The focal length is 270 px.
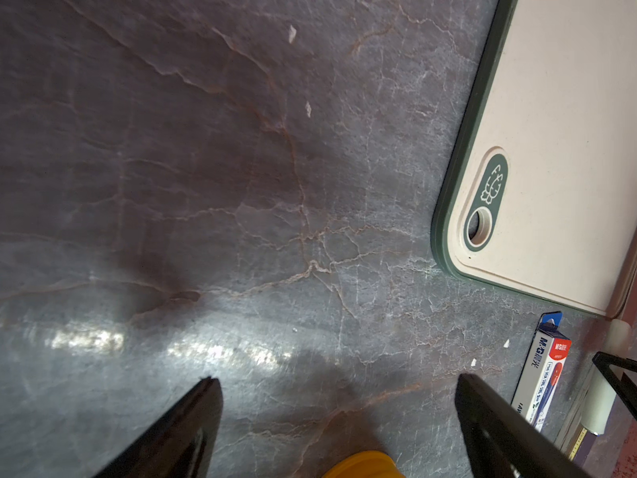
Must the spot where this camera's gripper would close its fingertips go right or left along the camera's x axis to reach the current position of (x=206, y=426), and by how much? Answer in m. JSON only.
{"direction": "left", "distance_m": 0.044}

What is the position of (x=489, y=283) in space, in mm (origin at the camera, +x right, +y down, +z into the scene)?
(131, 31, 194)

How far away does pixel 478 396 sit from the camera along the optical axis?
0.08 meters

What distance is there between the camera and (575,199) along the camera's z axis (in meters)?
0.23

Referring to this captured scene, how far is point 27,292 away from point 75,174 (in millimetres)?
42

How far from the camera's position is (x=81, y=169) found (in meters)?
0.10

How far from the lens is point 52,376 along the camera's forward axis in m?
0.11

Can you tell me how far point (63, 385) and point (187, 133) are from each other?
0.333 feet

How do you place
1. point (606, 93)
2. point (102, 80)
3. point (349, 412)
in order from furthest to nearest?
point (606, 93) > point (349, 412) > point (102, 80)

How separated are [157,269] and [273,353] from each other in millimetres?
68

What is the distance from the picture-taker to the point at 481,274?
18.9cm

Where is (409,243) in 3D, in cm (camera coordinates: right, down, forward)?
(5.9, 0.2, 16.7)

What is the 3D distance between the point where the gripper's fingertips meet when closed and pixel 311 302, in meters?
0.06

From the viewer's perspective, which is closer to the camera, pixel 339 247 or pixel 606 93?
pixel 339 247

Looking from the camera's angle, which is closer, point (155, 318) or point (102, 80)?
point (102, 80)

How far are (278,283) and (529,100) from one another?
209 millimetres

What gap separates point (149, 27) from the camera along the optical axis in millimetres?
100

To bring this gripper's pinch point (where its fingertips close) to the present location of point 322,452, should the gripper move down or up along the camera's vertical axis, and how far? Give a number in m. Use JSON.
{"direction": "down", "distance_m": 0.076}

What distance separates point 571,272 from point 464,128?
214 mm

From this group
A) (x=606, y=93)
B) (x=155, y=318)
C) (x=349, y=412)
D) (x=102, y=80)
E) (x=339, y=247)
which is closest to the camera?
(x=102, y=80)

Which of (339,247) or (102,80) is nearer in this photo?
(102,80)

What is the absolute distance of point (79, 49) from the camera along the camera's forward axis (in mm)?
94

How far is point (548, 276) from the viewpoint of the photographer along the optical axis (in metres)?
0.23

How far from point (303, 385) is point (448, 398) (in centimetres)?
14.0

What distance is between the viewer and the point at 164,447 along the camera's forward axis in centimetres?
7.0

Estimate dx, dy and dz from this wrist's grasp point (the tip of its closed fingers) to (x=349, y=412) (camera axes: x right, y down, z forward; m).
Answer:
(0.013, 0.055, 0.077)

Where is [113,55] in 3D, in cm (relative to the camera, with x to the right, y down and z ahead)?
(-7.0, -5.9, 9.8)
